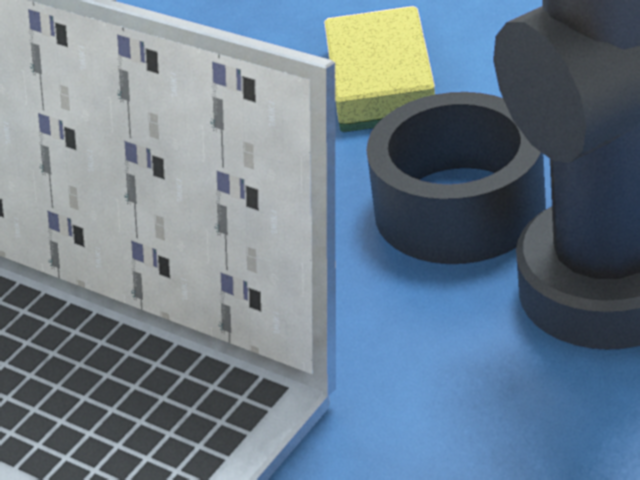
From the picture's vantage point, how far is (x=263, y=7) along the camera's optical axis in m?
1.23

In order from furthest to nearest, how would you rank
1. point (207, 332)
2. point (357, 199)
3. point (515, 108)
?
point (357, 199), point (207, 332), point (515, 108)

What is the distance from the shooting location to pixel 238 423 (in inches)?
35.44

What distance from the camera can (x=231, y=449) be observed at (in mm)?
887

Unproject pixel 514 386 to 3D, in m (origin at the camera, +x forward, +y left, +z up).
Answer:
(0.918, -0.101, -0.076)

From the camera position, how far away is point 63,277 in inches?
39.06

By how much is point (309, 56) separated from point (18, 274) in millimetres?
273

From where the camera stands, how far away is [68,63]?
91.6 cm

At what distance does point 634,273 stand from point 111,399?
281 mm

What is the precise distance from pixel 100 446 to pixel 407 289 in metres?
0.20

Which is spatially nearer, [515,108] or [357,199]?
[515,108]

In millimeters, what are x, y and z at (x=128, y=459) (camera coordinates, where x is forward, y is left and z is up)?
(890, 97, -111)

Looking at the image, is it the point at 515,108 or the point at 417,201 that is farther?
the point at 417,201

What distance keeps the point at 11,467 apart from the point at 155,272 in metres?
0.13

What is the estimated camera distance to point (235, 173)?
0.88m

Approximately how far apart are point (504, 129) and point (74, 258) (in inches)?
10.22

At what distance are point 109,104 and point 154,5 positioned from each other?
35.3 centimetres

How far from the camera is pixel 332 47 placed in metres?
1.13

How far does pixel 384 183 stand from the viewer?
3.238 ft

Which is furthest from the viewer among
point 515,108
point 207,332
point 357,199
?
point 357,199

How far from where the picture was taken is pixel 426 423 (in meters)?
0.91

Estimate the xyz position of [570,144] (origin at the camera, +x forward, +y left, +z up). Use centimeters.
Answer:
(84.8, -12.0, 4.6)
